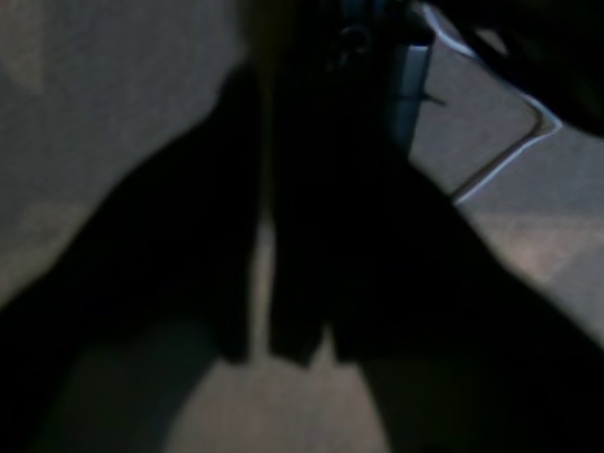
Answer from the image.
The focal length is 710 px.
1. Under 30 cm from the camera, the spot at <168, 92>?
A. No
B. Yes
A. No
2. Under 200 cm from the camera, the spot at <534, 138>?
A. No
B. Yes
B. Yes
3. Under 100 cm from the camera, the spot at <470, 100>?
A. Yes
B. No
A. Yes
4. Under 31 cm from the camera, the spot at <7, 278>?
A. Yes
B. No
B. No
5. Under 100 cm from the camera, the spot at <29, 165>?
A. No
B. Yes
B. Yes
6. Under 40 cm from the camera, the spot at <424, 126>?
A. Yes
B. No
B. No
